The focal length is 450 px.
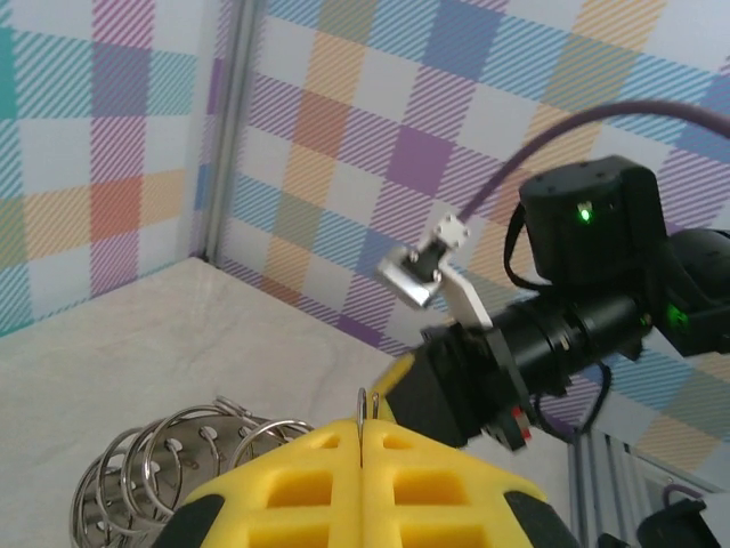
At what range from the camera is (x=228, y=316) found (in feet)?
2.319

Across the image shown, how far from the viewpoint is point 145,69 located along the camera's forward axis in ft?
1.967

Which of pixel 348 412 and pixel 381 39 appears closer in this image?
pixel 348 412

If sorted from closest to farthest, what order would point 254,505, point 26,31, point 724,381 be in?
point 254,505 → point 26,31 → point 724,381

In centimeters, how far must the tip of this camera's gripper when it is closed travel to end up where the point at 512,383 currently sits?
16.9

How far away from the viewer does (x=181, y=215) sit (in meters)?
0.790

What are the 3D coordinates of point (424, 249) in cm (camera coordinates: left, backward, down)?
(-4.0, -26.8, -1.5)

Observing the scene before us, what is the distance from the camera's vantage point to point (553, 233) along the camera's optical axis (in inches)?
10.06

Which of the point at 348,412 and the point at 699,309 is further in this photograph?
the point at 348,412

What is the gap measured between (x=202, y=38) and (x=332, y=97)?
21.2 centimetres

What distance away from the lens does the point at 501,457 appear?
605mm

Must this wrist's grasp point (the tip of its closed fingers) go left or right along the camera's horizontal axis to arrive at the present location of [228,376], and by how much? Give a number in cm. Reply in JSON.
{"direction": "left", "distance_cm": 17.3}

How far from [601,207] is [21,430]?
1.790 feet

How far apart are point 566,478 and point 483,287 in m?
0.295

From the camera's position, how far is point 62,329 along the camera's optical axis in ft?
1.898

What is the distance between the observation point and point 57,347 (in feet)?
1.803

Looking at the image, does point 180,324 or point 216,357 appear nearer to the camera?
point 216,357

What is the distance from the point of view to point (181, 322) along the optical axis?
65.9 cm

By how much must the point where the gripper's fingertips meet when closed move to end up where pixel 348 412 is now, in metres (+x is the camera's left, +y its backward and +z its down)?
(0.014, -0.504, 0.148)

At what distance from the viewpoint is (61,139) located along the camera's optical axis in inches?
20.91

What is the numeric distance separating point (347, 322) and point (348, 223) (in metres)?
0.189

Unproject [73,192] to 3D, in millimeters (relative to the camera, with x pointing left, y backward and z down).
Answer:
(369, -575, -108)

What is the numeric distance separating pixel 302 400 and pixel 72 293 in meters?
0.365

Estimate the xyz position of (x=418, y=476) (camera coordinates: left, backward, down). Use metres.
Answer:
(-0.009, -0.071, 0.032)

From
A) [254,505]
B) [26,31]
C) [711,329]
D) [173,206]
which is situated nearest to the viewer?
[254,505]

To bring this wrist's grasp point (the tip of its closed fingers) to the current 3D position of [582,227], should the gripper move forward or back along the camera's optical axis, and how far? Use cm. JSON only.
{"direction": "forward", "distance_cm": 15.4}

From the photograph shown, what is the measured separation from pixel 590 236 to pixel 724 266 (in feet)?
0.259
